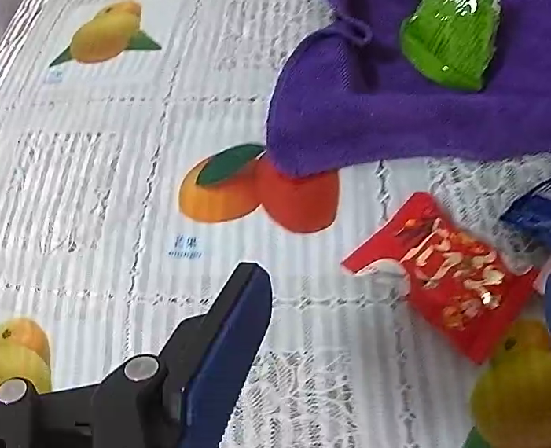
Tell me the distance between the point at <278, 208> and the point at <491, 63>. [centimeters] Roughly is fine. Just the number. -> 16
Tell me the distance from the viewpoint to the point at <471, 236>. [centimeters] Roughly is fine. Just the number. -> 22
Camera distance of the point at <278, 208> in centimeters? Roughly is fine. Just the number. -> 24
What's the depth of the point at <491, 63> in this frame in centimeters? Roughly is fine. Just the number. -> 27
